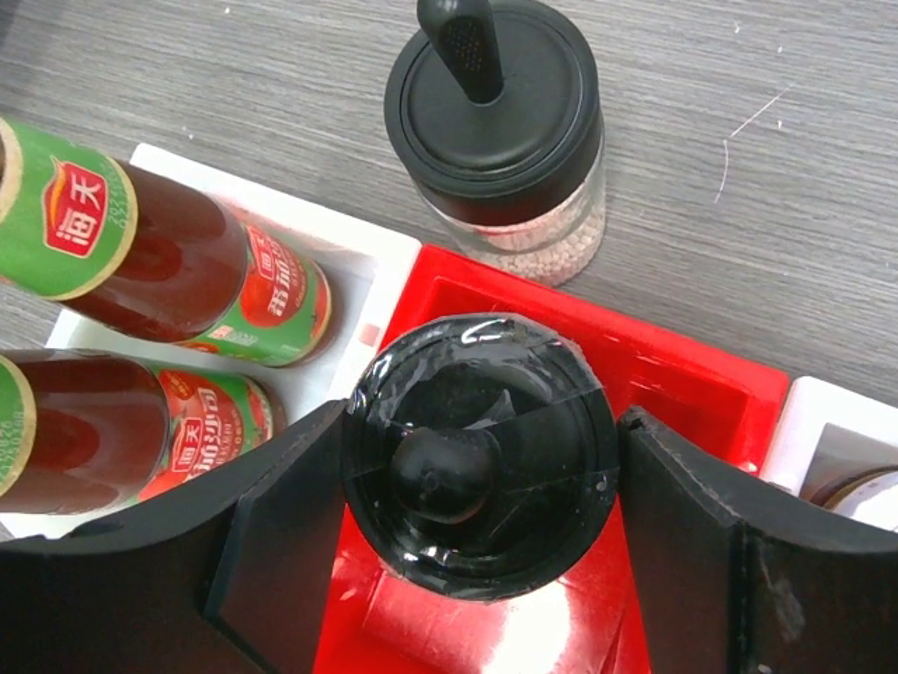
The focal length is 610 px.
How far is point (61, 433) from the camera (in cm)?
16.4
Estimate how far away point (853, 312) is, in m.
0.244
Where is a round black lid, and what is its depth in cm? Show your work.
Position in the image: (493, 115)
Endpoints: (385, 113), (599, 113)
Size in pixels = 599 - 385 = 214 px
True size ~ 6.1 cm
Depth = focal length * true size / size in pixels = 610 * 6.1 / 214 = 17.4 cm
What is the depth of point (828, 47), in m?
0.262
